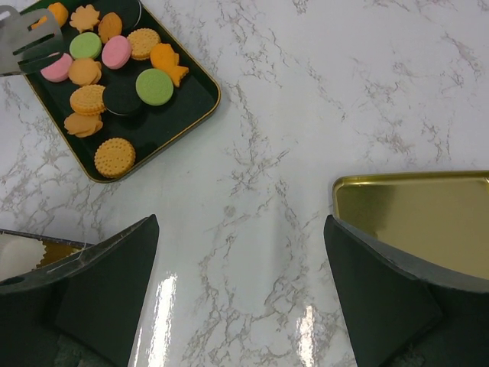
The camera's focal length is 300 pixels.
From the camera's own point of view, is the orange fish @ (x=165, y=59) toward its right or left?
left
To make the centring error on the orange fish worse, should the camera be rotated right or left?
right
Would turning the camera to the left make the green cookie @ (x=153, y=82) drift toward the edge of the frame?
no
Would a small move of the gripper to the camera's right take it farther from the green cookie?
yes
